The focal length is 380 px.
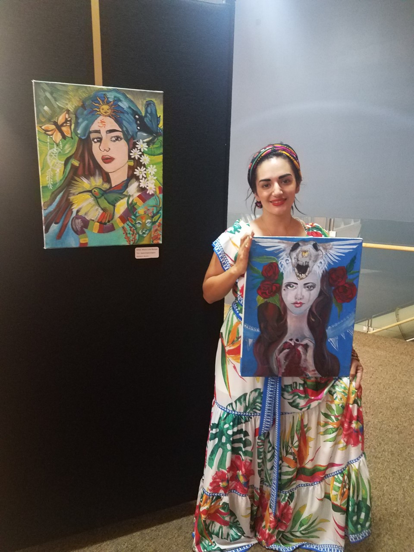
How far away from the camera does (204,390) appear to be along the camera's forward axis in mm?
1615

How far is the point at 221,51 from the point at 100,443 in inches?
59.6

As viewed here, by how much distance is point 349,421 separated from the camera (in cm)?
140

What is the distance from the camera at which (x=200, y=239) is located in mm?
1462

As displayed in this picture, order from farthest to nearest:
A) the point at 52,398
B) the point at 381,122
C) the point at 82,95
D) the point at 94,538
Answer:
the point at 381,122, the point at 94,538, the point at 52,398, the point at 82,95

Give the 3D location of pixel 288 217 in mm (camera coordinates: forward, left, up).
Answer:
(1340, -284, 203)

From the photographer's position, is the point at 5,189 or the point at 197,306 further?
the point at 197,306

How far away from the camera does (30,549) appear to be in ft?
5.15

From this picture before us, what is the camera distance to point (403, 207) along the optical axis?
3.56 m

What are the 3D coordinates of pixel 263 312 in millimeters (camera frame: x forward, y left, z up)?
(1227, -181, -115)

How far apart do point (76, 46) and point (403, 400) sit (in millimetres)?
2903

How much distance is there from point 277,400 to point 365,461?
46 centimetres

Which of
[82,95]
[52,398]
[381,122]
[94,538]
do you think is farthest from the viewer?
[381,122]

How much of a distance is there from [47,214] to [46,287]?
24 cm

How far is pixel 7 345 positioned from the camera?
1281 mm

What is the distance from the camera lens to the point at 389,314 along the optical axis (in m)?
3.87

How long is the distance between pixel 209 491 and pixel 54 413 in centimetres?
64

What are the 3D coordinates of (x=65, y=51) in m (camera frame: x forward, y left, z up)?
(1.13, 0.42, 0.66)

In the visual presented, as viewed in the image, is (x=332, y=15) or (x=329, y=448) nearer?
(x=329, y=448)

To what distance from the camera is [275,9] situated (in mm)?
3650

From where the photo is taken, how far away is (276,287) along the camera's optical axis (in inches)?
47.8

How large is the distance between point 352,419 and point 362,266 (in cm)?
275
